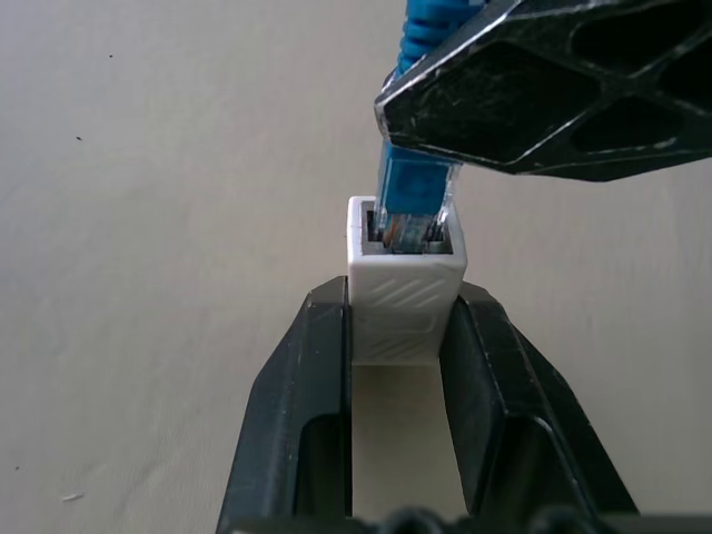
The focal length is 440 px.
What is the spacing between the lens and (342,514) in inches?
2.54

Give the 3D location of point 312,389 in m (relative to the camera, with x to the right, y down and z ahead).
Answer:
(-0.006, 0.017, 0.063)

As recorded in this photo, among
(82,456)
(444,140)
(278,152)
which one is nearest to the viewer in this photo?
(444,140)

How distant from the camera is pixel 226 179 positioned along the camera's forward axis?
0.399ft

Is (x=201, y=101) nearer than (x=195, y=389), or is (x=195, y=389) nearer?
(x=195, y=389)

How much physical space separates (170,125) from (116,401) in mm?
79

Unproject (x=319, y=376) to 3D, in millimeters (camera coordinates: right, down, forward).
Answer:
(-5, 16, 64)

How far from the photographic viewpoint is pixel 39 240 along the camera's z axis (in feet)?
0.346

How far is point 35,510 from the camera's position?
3.24 inches

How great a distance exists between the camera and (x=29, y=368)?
0.093 meters

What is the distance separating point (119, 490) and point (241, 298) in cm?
4.6

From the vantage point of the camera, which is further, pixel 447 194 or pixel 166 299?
pixel 166 299

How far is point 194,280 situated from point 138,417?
0.108ft

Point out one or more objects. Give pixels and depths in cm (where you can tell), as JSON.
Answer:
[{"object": "blue cable", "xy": [413, 190]}, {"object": "white coupler", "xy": [402, 298], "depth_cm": 8.0}]

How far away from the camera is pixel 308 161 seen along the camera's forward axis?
12.9 centimetres

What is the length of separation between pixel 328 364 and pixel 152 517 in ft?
0.174

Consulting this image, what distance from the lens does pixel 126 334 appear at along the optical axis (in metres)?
0.099

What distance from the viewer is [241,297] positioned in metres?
0.106
